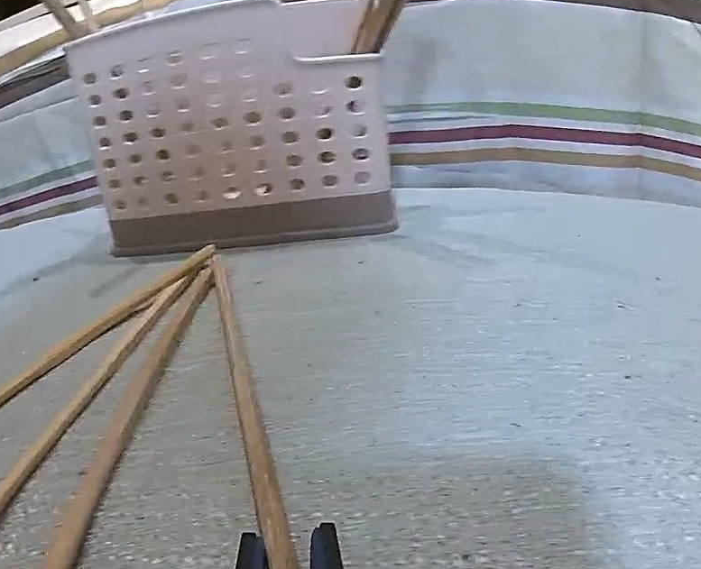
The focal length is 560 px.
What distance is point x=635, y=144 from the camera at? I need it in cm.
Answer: 45.6
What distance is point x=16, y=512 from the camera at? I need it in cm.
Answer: 13.4
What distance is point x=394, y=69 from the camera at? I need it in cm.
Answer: 46.6
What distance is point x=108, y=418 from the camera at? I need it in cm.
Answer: 17.5
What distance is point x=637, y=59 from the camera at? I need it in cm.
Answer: 42.3
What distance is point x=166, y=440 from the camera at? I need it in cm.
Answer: 16.2
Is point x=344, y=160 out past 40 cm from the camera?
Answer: no
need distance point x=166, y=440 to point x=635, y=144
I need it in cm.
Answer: 47.5
